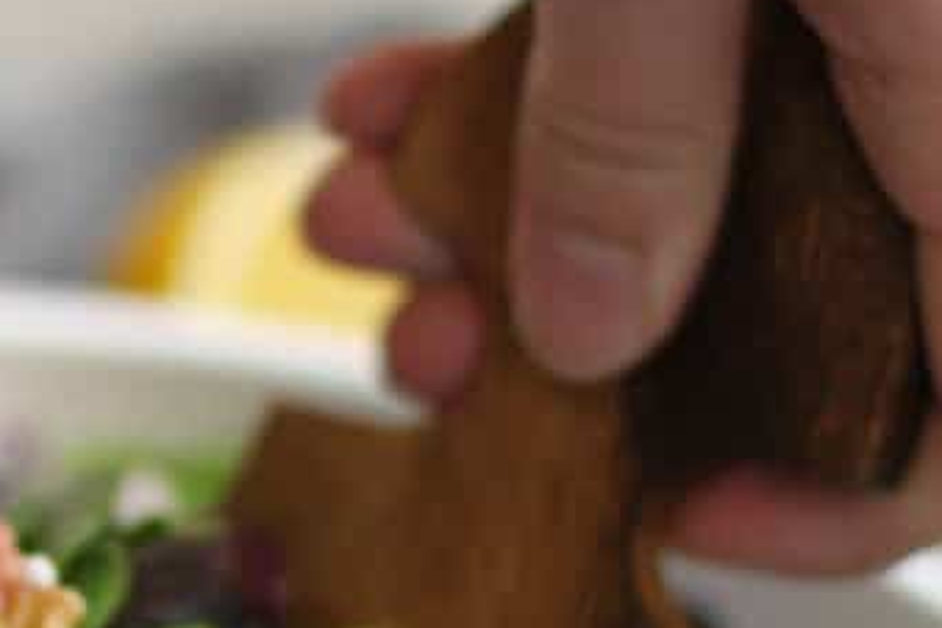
**Question:** Which one is farther, camera-wise: the lemon or the spot at pixel (59, 370)?
**Answer:** The lemon.

**Question:** what is distance between the spot at pixel (487, 601) and the lemon at (245, 237)
I need it in centimeters.
**Answer:** 24.7 cm.

**Question:** how far away is the spot at pixel (618, 195) from the camera in this shot
I need it in centimeters.
**Answer:** 53.3 cm.

**Question:** What's the distance from my viewpoint to the spot at pixel (479, 384), in centimeters?
**Answer:** 58.0 cm.

**Question:** I'd like to know the distance between the spot at pixel (479, 384) and the spot at pixel (59, 370). I need it in centimeters.
**Answer:** 12.4 cm.

**Question:** Let me know the depth of the spot at pixel (487, 601). I need it in centimeters.
**Answer:** 57.7 cm.

